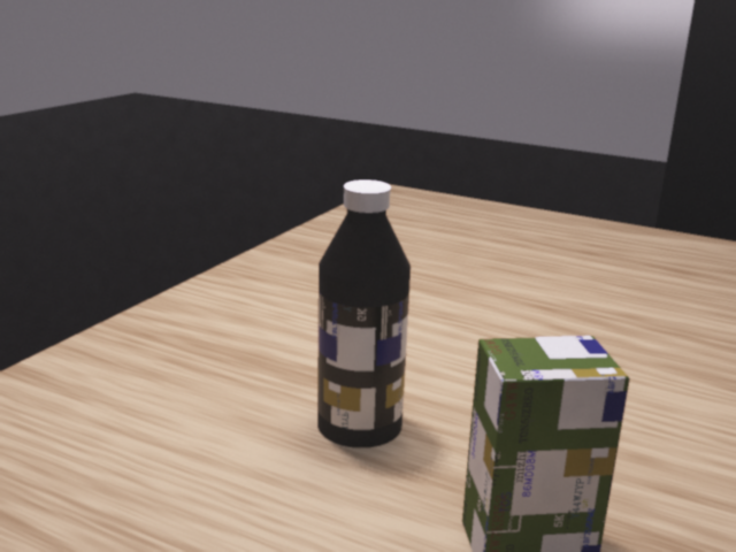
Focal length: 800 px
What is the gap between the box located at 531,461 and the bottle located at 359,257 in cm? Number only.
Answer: 9
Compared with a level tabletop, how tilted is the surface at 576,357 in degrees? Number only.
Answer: 0
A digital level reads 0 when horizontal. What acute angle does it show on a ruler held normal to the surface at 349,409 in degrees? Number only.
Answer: 0
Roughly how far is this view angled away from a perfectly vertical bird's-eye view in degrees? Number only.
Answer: 68
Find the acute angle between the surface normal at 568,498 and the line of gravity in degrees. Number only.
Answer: 90
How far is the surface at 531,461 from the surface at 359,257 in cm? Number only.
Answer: 17
